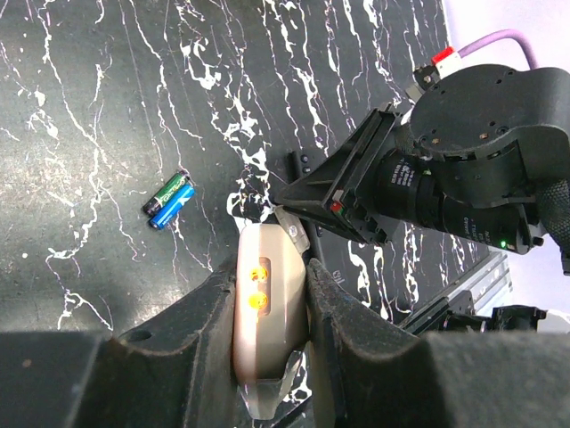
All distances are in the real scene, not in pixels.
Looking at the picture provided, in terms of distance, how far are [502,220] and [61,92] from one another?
0.969ft

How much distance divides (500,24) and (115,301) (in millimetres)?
764

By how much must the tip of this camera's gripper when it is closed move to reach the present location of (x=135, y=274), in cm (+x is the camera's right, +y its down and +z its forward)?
(-10.4, 2.5, 12.9)

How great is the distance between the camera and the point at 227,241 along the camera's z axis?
33.5 cm

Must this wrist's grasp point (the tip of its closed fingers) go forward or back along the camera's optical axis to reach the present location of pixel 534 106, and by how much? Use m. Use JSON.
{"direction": "forward", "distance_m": 0.023}

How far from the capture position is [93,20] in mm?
273

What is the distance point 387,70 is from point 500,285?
1.595 ft

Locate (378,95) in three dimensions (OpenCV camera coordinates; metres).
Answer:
(0.125, -0.157, 0.516)

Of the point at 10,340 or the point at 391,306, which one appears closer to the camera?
the point at 10,340

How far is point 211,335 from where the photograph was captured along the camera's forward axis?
3.15 inches

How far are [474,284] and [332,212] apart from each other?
482mm

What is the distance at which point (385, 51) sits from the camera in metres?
0.538

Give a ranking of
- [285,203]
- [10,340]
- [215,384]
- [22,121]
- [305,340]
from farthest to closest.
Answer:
[285,203] > [22,121] > [305,340] > [215,384] > [10,340]

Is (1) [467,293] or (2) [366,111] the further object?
(1) [467,293]

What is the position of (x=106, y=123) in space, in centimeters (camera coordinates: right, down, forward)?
(-12.8, -6.5, 27.3)

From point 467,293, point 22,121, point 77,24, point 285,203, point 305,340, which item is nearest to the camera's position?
point 305,340

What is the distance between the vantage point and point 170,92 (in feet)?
1.018

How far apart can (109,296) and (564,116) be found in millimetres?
281

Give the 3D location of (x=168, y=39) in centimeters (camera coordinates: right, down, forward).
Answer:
(-9.5, -14.2, 31.3)

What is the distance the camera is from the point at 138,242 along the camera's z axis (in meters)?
0.282

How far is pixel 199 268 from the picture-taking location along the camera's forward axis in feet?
1.030

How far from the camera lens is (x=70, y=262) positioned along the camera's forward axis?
25.0 centimetres

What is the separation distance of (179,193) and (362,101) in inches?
11.49

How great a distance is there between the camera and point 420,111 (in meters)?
0.206

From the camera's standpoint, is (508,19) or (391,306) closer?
(391,306)

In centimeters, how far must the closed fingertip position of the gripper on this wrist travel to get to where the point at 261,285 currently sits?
3.8

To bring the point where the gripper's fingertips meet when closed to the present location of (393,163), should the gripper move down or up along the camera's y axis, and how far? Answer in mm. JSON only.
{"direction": "up", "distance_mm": 56}
